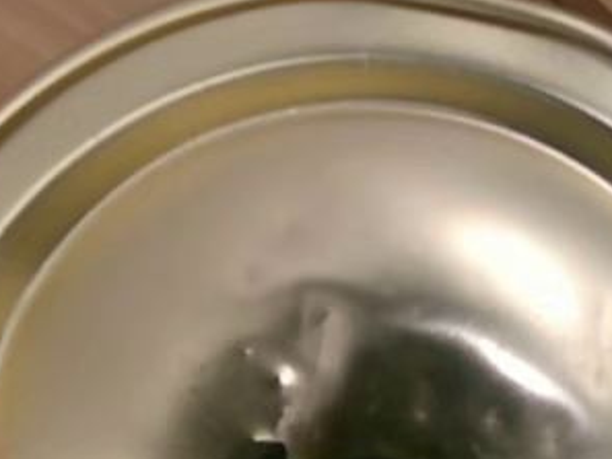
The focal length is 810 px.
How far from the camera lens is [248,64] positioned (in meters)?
0.144

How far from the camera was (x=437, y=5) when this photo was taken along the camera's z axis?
0.451 ft

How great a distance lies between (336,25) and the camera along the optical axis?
0.462ft

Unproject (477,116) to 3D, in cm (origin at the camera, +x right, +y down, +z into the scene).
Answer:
(3.1, -2.0, 14.2)

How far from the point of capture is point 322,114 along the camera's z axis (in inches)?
5.75

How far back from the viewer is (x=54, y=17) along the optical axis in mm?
237

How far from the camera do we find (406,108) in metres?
0.144

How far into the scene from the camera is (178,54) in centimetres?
14.5

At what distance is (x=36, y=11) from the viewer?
0.238 meters

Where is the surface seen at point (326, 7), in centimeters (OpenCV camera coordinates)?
(0.4, -3.8, 14.1)

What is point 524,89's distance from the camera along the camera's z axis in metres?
0.137
